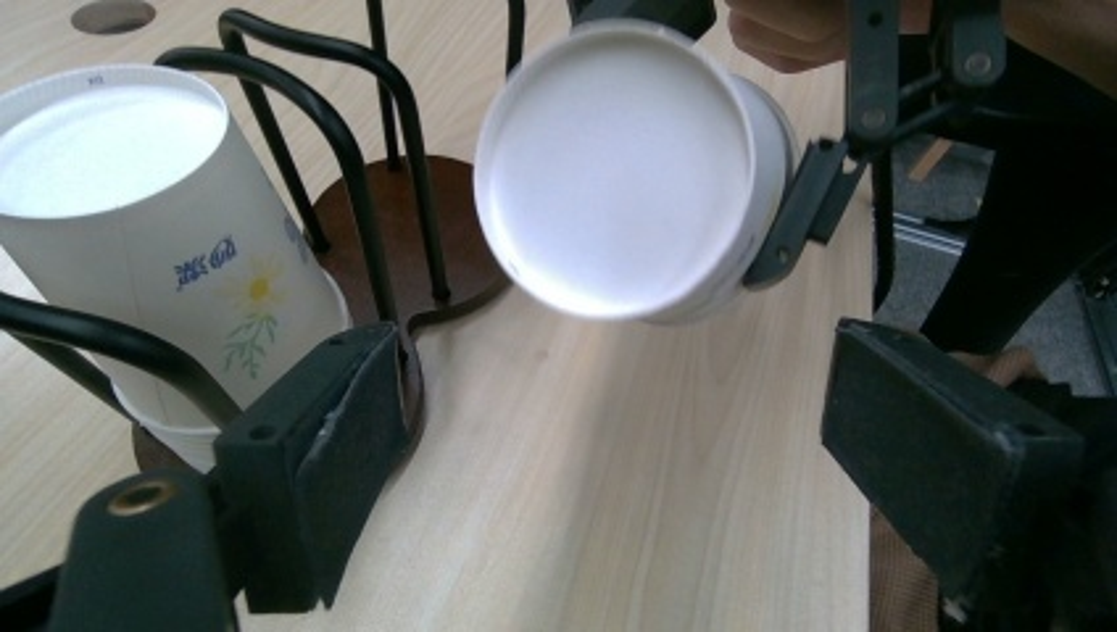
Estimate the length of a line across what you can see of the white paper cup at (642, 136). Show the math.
Real size ≈ 5.2 cm
Opposite edges: (567, 312), (684, 39)
Size in the image = √((684 - 567)² + (312 - 39)²) = 297 px
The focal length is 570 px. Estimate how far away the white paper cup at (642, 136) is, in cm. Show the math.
Depth = focal length · real size / size in the image = 570 · 5.2 / 297 = 10.0 cm
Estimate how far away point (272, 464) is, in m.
0.061
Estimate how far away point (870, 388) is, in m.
0.084
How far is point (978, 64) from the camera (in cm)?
12.3
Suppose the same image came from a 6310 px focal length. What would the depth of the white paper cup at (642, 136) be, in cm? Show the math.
Depth = focal length · real size / size in the image = 6310 · 5.2 / 297 = 110.5 cm
